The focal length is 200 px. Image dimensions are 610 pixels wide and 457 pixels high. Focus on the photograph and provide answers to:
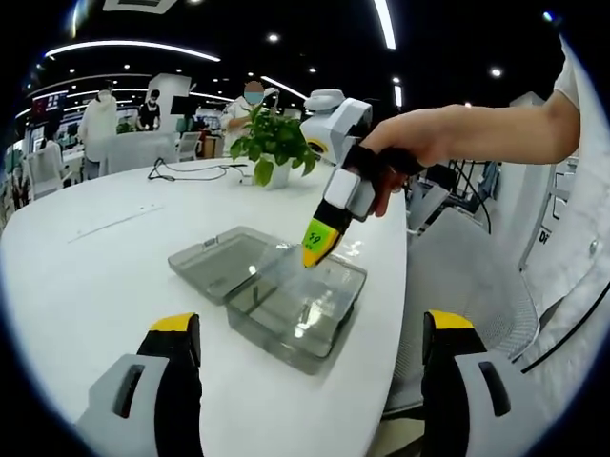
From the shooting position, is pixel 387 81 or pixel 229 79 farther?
pixel 229 79

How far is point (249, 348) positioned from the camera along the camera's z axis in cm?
17.4

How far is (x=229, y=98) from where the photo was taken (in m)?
4.34

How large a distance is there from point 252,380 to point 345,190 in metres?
0.20

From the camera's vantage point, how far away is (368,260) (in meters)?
0.40

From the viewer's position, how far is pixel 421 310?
0.26 meters

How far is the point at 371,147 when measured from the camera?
6.60 inches

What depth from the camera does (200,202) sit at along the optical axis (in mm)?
489

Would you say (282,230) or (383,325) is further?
(282,230)

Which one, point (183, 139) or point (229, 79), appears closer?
point (183, 139)

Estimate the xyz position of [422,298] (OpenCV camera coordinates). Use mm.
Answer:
(189, 118, 282)

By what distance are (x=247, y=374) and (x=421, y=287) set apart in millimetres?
309

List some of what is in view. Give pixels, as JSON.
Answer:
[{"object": "box", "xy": [285, 333]}]

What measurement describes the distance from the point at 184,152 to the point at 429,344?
3066 mm

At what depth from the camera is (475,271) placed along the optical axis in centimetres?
22.3

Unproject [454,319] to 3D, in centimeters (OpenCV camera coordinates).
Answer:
(7.9, 5.0, 8.0)

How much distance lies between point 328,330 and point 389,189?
181mm

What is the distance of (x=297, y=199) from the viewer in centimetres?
67.3
